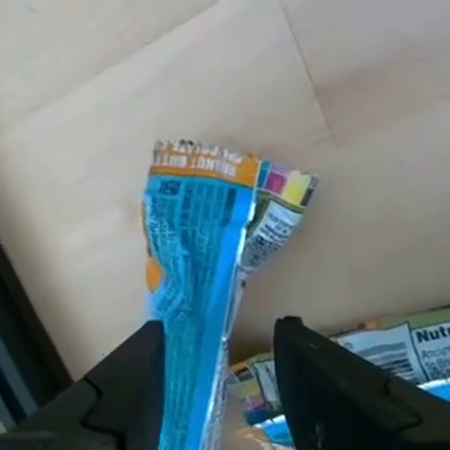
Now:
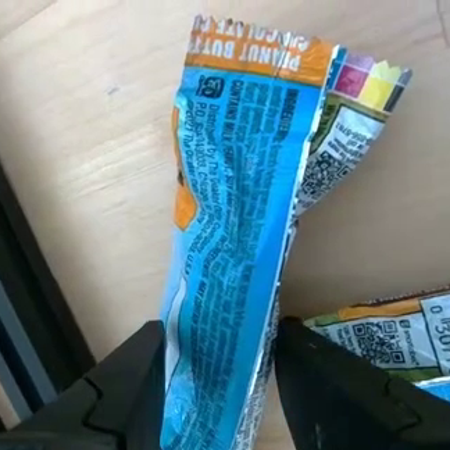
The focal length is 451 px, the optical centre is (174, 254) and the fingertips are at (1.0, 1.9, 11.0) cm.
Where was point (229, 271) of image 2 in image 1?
[187, 327]
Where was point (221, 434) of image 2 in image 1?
out of view
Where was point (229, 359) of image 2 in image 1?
[190, 396]
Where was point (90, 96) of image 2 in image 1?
[69, 184]
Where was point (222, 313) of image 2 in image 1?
[183, 359]
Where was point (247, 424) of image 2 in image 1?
[208, 447]
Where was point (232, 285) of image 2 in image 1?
[190, 339]
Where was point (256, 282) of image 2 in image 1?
[208, 335]
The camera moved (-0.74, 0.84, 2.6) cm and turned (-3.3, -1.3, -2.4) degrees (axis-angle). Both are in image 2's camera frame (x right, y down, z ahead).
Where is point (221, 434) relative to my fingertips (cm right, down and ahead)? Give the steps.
Match in image 1: out of view, so can't triangulate
Depth by eye ≈ 10.2 cm
Right of the camera = (x - centre x) × depth / focal length = (221 - 174) × 10.2 / 451 = 1.1 cm
Down from the camera = (y - centre y) × depth / focal length = (434 - 254) × 10.2 / 451 = 4.1 cm
From the fingertips = (right, down, depth) - fingertips = (1.1, 4.1, 10.2) - (1.0, 1.9, 11.0) = (0.1, 2.2, -0.8) cm
Between the fingers? maybe
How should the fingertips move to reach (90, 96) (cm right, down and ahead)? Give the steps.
Match in image 1: (69, 184)
Lens distortion: small
Without the rotation = (69, 184) rotated by (3.3, 1.3, 2.4) degrees = (82, 153)
Disparity in y = 153 - 96 = 57 px
Pixels from centre = 153 - 254 = -101 px
Depth = (focal length × move down - pixels from centre × move ahead) / disparity = (451 × 0.84 - (-101) × 2.6) / 57 = (378.84 - (-262.6)) / 57 = 641.44 / 57 = 11.3 cm
Right of the camera = (x - centre x) × depth / focal length = (90 - 174) × 11.3 / 451 = -2.1 cm
Down from the camera = (y - centre y) × depth / focal length = (96 - 254) × 11.3 / 451 = -4.0 cm
From the fingertips = (right, down, depth) - fingertips = (-2.1, -4.0, 11.3) - (1.0, 1.9, 11.0) = (-3.1, -5.9, 0.3) cm
Between the fingers? no
